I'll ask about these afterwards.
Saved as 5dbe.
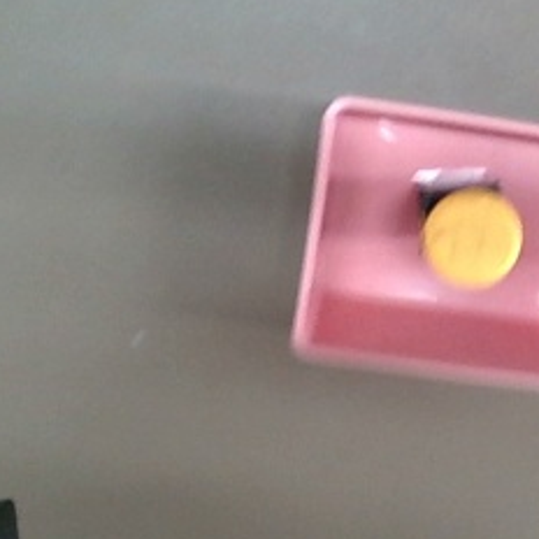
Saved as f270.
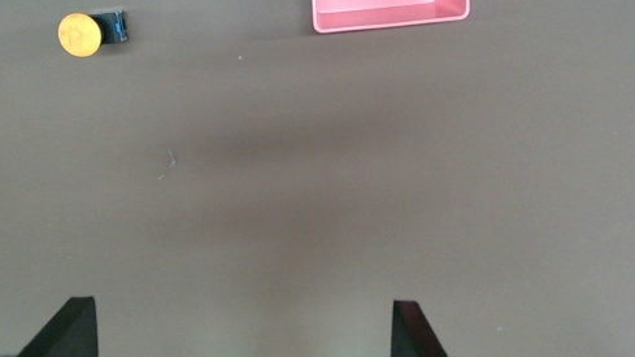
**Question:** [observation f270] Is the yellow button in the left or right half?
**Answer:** Left.

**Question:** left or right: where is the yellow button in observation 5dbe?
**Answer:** Right.

